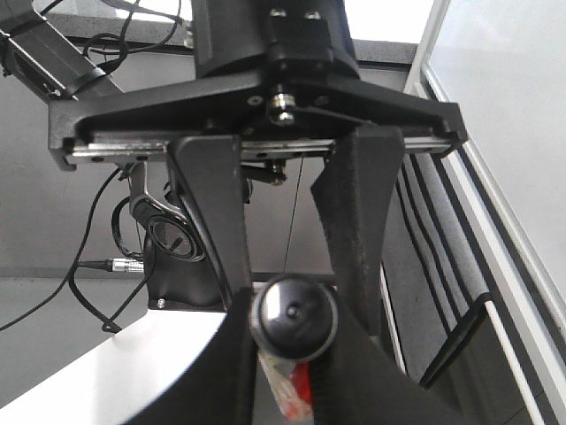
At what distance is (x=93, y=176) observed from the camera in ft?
3.297

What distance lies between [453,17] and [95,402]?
27.44 inches

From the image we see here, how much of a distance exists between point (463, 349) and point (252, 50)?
0.585 meters

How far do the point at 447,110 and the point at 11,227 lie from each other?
1223 millimetres

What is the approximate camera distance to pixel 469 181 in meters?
0.592

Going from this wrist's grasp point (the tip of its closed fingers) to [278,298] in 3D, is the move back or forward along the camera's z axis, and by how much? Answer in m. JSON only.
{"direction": "back", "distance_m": 0.037}

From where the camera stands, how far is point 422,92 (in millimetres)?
782

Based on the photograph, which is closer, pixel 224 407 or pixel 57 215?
pixel 224 407

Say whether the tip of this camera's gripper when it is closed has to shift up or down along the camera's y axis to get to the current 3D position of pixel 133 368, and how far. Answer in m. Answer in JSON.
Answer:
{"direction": "down", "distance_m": 0.129}

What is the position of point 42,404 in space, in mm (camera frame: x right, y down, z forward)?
(-223, 184, 399)

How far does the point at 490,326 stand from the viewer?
53.6 centimetres

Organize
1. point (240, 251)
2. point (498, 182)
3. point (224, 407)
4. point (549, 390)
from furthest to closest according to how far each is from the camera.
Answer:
point (498, 182) > point (549, 390) > point (240, 251) > point (224, 407)

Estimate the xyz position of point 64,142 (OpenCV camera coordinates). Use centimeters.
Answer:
(-6.9, -1.9, 13.6)

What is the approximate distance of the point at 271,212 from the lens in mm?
1091

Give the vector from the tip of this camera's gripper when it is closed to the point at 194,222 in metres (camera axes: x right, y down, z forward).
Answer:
(-0.031, -0.025, 0.027)

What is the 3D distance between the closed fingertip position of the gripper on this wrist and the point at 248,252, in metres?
0.028

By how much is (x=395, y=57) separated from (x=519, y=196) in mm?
429

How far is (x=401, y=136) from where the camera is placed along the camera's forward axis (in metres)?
0.154

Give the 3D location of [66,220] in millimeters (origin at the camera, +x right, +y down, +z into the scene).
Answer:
(-557, 45, 1105)

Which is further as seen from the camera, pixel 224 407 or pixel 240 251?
pixel 240 251

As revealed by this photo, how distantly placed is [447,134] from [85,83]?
30.6cm

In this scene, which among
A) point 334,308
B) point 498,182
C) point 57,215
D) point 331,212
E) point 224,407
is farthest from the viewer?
point 57,215

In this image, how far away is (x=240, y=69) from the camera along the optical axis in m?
0.142

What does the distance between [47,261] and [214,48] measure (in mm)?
1270

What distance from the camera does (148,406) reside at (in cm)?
6.5

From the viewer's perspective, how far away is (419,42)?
790mm
